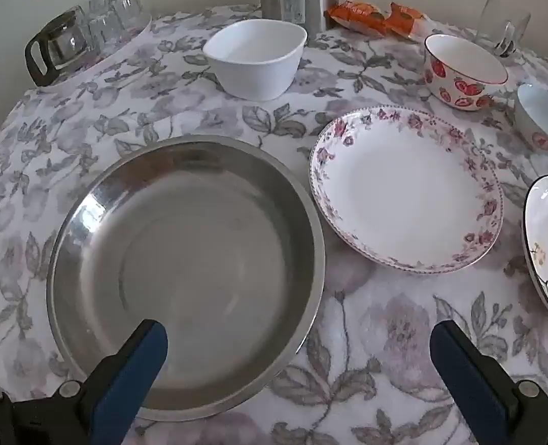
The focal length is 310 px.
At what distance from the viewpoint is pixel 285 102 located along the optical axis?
1.111ft

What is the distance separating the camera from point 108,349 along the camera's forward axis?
0.711ft

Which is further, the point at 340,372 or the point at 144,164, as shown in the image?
the point at 144,164

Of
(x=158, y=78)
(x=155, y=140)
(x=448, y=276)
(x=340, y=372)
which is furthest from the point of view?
(x=158, y=78)

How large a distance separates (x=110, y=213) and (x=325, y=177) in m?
0.206

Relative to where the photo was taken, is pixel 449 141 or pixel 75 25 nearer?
pixel 449 141

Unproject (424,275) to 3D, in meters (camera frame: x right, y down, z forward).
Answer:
(0.121, 0.043, 0.227)

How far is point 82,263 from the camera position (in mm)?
249

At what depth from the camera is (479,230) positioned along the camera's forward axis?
0.749ft

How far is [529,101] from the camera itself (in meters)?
0.281

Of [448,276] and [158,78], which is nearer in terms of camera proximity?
[448,276]

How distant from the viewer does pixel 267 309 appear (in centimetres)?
22.7

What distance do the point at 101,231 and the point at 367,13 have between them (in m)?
0.470

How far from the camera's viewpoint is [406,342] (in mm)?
204

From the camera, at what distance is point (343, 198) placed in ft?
0.864

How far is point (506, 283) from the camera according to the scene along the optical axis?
0.703 ft

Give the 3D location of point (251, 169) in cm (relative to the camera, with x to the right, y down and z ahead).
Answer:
(-2.0, -4.5, 26.6)

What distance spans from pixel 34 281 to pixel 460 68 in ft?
1.891

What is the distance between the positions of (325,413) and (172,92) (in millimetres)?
393

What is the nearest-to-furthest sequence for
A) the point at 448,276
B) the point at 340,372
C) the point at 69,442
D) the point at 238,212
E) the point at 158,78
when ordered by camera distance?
the point at 69,442
the point at 340,372
the point at 448,276
the point at 238,212
the point at 158,78

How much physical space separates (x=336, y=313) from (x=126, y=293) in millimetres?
174

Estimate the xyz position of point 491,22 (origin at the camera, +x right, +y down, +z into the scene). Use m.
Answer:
(0.347, -0.337, 0.336)

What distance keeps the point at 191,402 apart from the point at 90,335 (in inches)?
4.42
